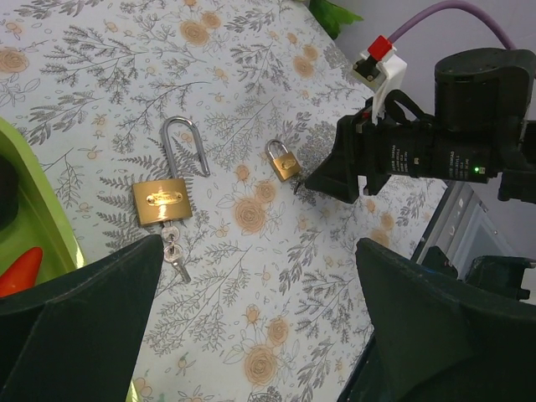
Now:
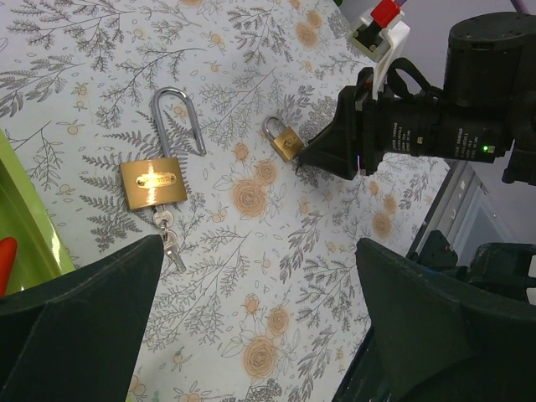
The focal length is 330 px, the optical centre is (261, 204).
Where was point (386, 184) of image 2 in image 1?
[383, 202]
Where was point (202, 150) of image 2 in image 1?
[206, 171]
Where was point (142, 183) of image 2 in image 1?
[152, 201]
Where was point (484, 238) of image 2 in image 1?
[485, 254]
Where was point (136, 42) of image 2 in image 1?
[149, 78]
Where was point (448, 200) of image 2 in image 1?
[446, 217]
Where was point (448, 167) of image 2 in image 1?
[445, 186]
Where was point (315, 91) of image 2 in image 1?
[312, 117]
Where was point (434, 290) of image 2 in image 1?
on the gripper
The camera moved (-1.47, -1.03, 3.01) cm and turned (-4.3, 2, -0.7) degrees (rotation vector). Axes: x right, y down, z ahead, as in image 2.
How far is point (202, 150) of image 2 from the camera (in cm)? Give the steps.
Same point in image 1: (206, 171)
Lens distortion: small
With the camera's turn undone = (206, 171) rotated by (4.3, -2, 0.7) degrees = (194, 145)
Parallax in x = 194 - 202 = -8 px, too small to triangulate
Estimated depth ≈ 35.7 cm
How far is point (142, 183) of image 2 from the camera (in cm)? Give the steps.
Same point in image 1: (152, 201)
Lens distortion: small
With the camera's turn undone = (152, 201) rotated by (4.3, -2, 0.7) degrees = (139, 175)
Parallax in y = 175 - 183 = -8 px, too small to triangulate
Estimated depth ≈ 30.6 cm
